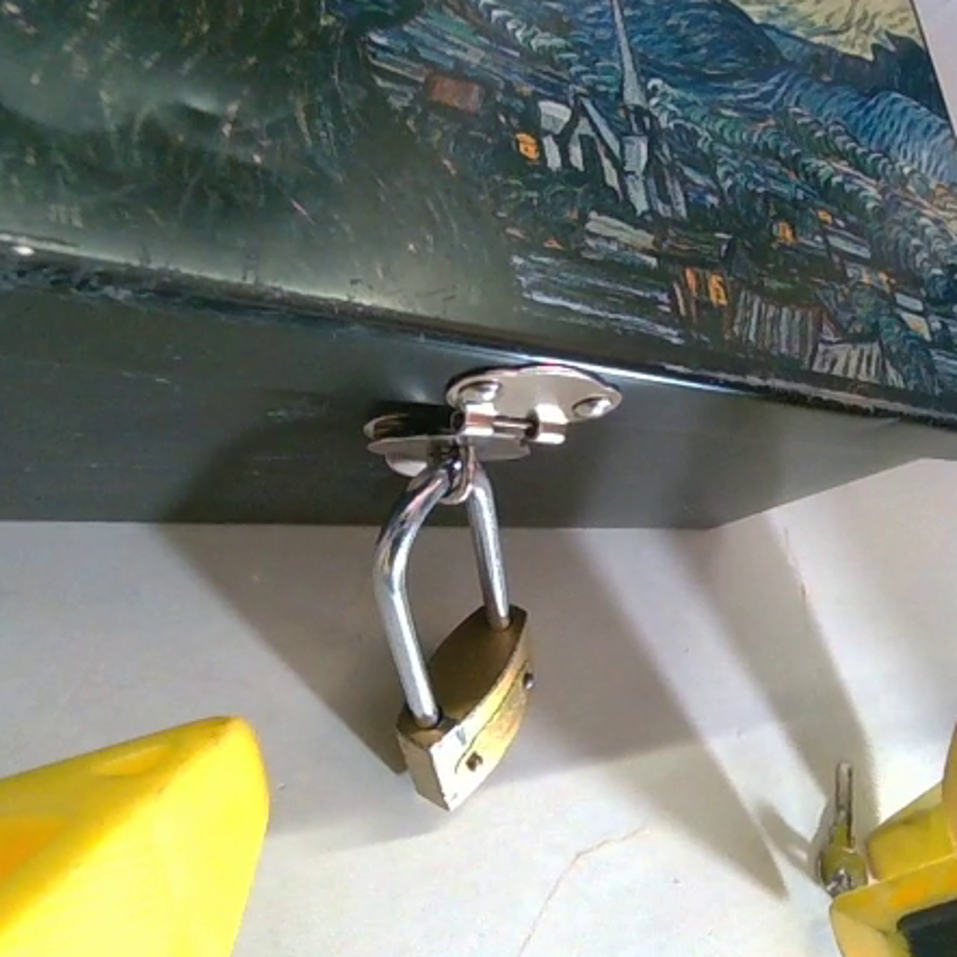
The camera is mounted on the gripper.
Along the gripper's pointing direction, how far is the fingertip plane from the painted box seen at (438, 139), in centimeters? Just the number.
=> 2.9
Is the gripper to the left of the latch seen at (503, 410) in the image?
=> no
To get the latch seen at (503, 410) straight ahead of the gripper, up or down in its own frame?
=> up
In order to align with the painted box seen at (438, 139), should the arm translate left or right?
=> left
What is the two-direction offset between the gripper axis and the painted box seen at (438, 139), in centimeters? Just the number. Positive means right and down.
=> -1.8, -6.2
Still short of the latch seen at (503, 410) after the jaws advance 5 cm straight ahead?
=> no
